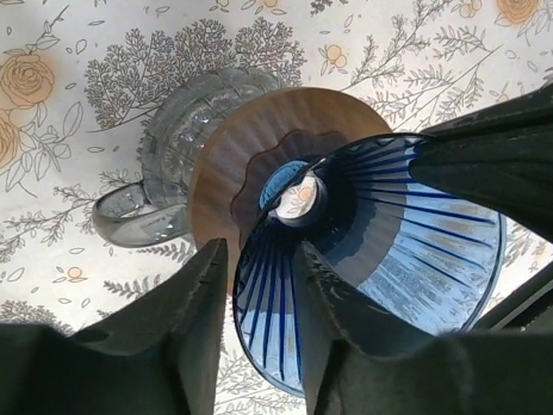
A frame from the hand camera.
Q1. How far back from the lens is the spot at x=97, y=319 in centimetres? Reply in plain English.
A1. That's 29.3 cm.

Q2. So how far away from us is the spot at x=285, y=358 in this picture in centimetres? Reply in plain English.
A2. Close to 15.9 cm.

Q3. How far does the spot at x=11, y=189 sit from the spot at x=97, y=319 in centimetres? Reply in plain English.
A3. 9.6 cm or so.

Q4. Pick the nearer of the spot at x=385, y=26 and the spot at x=412, y=274. Reply in plain English.
A4. The spot at x=412, y=274.

Q5. At what distance from the camera does the spot at x=42, y=127 appear in centimetres? Reply in plain English.
A5. 25.0 cm from the camera.

